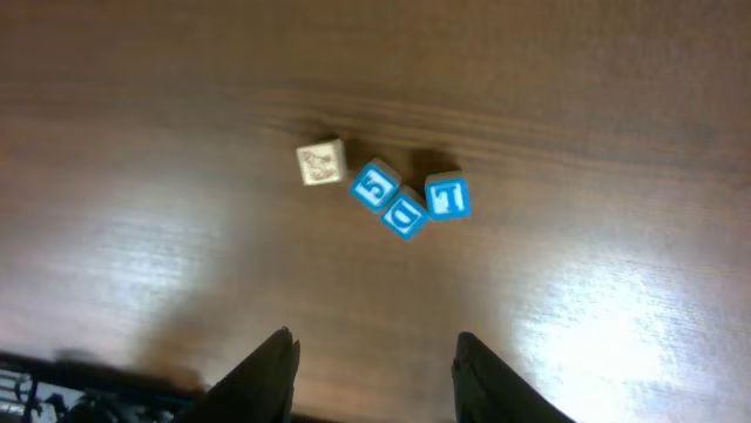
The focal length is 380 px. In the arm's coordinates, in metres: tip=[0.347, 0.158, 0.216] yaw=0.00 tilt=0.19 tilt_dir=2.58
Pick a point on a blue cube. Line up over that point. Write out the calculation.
Blue cube: at (447, 193)
Where the gripper would land: (419, 164)
Error right in the image ≈ 0.022 m
Error up in the image ≈ -0.013 m
Image right, in the arm's axes = (cos(yaw), sin(yaw)) = (cos(0.00), sin(0.00)) = (1.000, 0.000)
Image up, in the arm's axes = (-sin(yaw), cos(yaw)) = (0.000, 1.000)
Move = error right × image right + error up × image up = 0.022 × (1.000, 0.000) + (-0.013) × (0.000, 1.000) = (0.022, -0.013) m
New position = tip + move = (0.347, 0.158) + (0.022, -0.013) = (0.369, 0.145) m
Distance to move = √(0.022² + (-0.013)²) = 0.026 m
Lined up already (within 0.02 m)? 0.026 ≥ 0.02, so no
